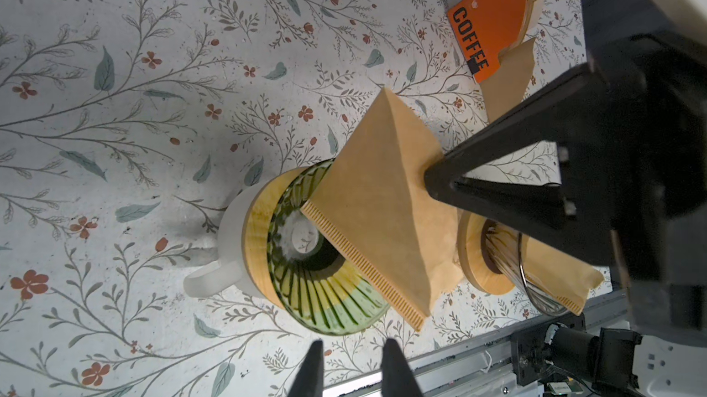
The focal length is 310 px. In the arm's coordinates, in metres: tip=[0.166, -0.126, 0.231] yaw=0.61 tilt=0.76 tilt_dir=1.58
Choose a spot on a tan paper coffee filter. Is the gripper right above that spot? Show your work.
Tan paper coffee filter: pixel (372, 209)
Spot straight below the gripper: (281, 308)
Offset right in the image ~ 0.043 m
Offset up in the image ~ 0.047 m
Image right, in the arm's axes = (cos(yaw), sin(yaw)) = (cos(0.61), sin(0.61)) = (0.820, 0.573)
Image up, in the arm's axes = (-sin(yaw), cos(yaw)) = (-0.573, 0.820)
Move = offset right * image right + offset up * image up = 0.043 * (0.820, 0.573) + 0.047 * (-0.573, 0.820) = (0.008, 0.063) m
Target = tip + move = (0.166, -0.126) + (0.008, 0.063) = (0.174, -0.063) m
Distance to move = sqrt(0.008**2 + 0.063**2) = 0.064 m
Lined up (within 0.02 m)? 0.064 >= 0.02, so no
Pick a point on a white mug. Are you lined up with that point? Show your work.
White mug: pixel (226, 272)
Spot straight below the gripper: (281, 308)
Offset right in the image ~ -0.017 m
Offset up in the image ~ 0.009 m
Image right, in the arm's axes = (cos(yaw), sin(yaw)) = (cos(0.61), sin(0.61)) = (0.820, 0.573)
Image up, in the arm's axes = (-sin(yaw), cos(yaw)) = (-0.573, 0.820)
Move = offset right * image right + offset up * image up = -0.017 * (0.820, 0.573) + 0.009 * (-0.573, 0.820) = (-0.019, -0.002) m
Target = tip + move = (0.166, -0.126) + (-0.019, -0.002) = (0.147, -0.128) m
Distance to move = sqrt((-0.019)**2 + (-0.002)**2) = 0.019 m
Lined up (within 0.02 m)? 0.019 < 0.02, so yes
